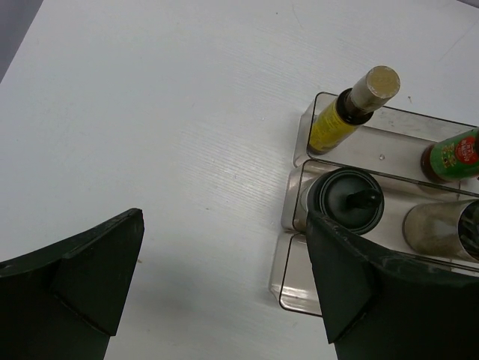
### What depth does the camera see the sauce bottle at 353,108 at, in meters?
Around 0.258m

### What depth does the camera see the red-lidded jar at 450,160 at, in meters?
Around 0.331m

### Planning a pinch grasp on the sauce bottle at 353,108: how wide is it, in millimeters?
Around 34mm

